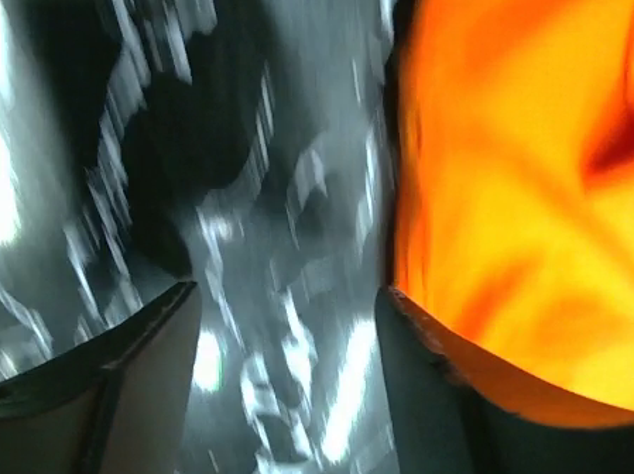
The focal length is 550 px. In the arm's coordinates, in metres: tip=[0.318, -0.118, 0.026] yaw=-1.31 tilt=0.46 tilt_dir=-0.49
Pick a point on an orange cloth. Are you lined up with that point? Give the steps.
Orange cloth: pixel (569, 216)
Going straight down, the gripper lands at: (270, 266)
Offset right in the image ≈ 0.102 m
Offset up in the image ≈ 0.004 m
Image right, in the arm's axes = (cos(yaw), sin(yaw)) = (cos(-1.31), sin(-1.31)) = (0.258, -0.966)
Image up, in the arm's axes = (-sin(yaw), cos(yaw)) = (0.966, 0.258)
Move = offset right × image right + offset up × image up = 0.102 × (0.258, -0.966) + 0.004 × (0.966, 0.258) = (0.030, -0.097) m
Target = tip + move = (0.318, -0.118) + (0.030, -0.097) = (0.348, -0.215) m
Distance to move = √(0.030² + (-0.097)²) = 0.102 m
Lined up (within 0.02 m)? 0.102 ≥ 0.02, so no
